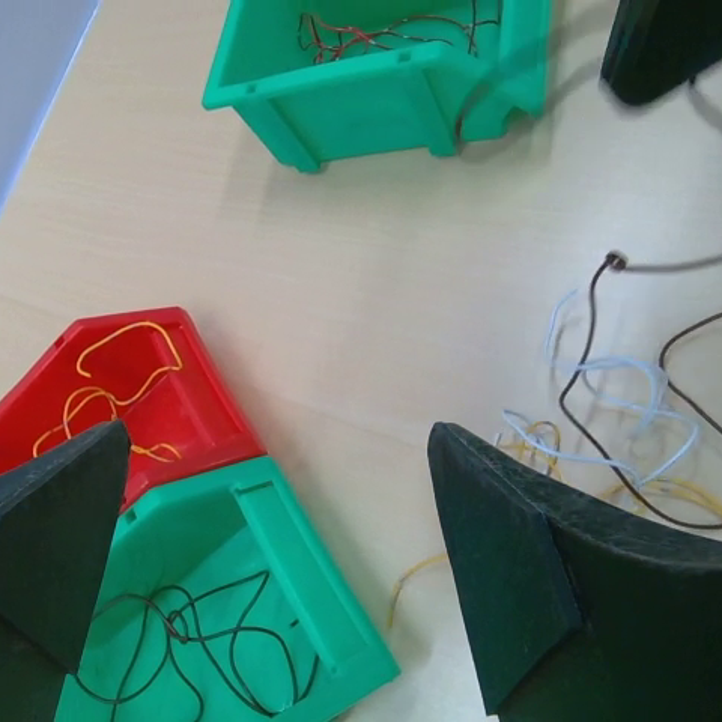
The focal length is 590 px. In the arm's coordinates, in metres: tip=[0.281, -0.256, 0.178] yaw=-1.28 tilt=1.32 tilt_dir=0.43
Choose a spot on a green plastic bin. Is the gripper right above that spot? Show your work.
Green plastic bin: pixel (381, 101)
Going straight down, the gripper lands at: (457, 516)
Error right in the picture ≈ 0.001 m
Error up in the picture ≈ 0.209 m
Picture right, in the arm's axes = (cos(yaw), sin(yaw)) = (cos(-1.28), sin(-1.28)) = (0.287, -0.958)
Picture up, in the arm's axes = (-sin(yaw), cos(yaw)) = (0.958, 0.287)
Move = error right * picture right + error up * picture up = 0.001 * (0.287, -0.958) + 0.209 * (0.958, 0.287) = (0.201, 0.059) m
Goal = tip + move = (0.281, -0.256) + (0.201, 0.059) = (0.482, -0.197) m
Length of the move = sqrt(0.201^2 + 0.059^2) = 0.209 m
Lined up (within 0.02 m)? 0.209 >= 0.02, so no
